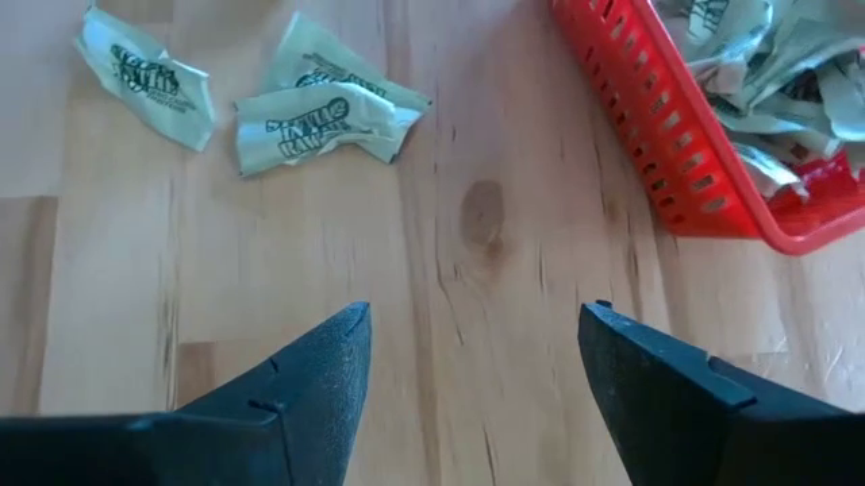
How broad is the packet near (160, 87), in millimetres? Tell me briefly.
Roughly 27mm.

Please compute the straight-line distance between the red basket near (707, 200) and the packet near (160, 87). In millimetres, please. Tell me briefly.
The distance is about 195mm.

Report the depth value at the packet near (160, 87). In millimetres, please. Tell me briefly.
The packet near (160, 87) sits about 166mm away.

